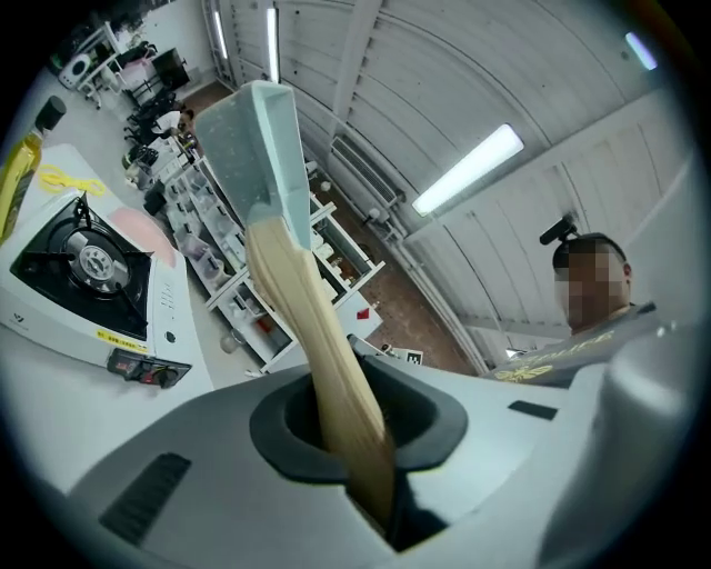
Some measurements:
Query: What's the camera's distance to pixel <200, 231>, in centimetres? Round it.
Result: 167 centimetres.
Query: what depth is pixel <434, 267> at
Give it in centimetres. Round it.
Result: 280 centimetres.
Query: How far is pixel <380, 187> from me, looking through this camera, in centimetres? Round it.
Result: 214 centimetres.
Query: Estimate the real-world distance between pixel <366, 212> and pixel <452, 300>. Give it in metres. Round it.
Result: 2.36 metres.
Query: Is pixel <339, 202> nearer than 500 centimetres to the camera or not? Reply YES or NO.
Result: YES.
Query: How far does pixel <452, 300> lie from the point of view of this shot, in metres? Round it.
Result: 3.04 metres.
